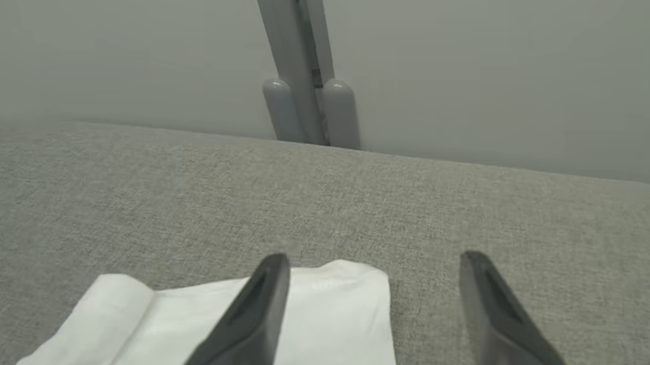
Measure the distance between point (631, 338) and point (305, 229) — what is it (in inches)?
5.68

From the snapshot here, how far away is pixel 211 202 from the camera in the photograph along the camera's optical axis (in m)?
0.23

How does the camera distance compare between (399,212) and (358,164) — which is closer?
(399,212)

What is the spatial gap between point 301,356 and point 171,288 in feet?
0.23

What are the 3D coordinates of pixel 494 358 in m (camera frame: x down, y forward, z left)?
(0.034, 0.075, -0.032)

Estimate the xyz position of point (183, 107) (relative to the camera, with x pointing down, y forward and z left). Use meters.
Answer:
(-0.104, 0.640, 0.201)

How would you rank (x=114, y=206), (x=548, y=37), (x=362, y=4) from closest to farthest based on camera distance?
(x=114, y=206) → (x=548, y=37) → (x=362, y=4)

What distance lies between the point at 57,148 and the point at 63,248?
0.346 feet

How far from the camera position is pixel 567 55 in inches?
15.73

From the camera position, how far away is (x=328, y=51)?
50.5 centimetres

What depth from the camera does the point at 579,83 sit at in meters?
0.41

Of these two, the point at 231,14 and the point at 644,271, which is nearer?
the point at 644,271

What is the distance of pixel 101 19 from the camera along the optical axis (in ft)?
1.87

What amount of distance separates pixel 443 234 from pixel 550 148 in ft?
1.17

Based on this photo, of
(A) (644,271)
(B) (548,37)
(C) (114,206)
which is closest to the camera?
(A) (644,271)

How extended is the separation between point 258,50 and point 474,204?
0.39 m

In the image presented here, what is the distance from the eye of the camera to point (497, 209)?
205 mm

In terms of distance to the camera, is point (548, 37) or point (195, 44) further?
point (195, 44)

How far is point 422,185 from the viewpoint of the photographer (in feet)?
0.74

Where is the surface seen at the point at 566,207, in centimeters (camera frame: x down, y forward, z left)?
(1.2, 20.2, -12.1)

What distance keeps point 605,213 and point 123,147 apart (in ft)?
0.93

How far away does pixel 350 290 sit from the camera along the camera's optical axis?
167mm

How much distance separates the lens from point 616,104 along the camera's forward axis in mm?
412
